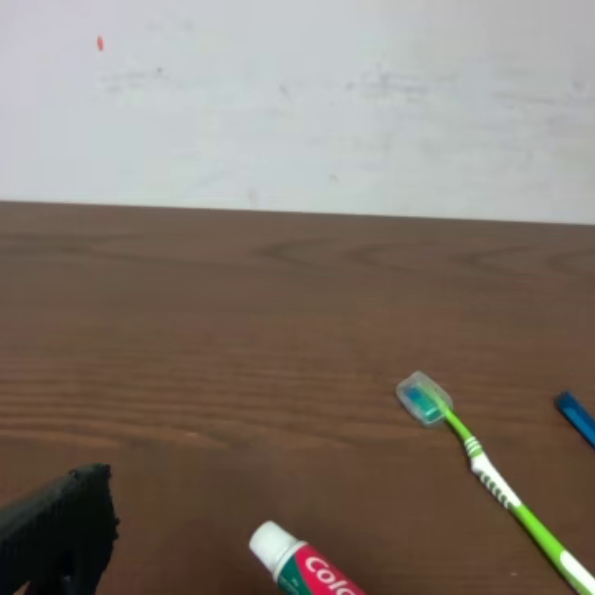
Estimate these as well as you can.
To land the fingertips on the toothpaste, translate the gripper 2.9 centimeters left, 13.7 centimeters down and 8.7 centimeters forward.
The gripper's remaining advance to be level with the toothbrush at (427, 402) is 21.1 centimeters.
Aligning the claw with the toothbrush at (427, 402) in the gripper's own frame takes 4.4 centimeters right and 14.0 centimeters down.
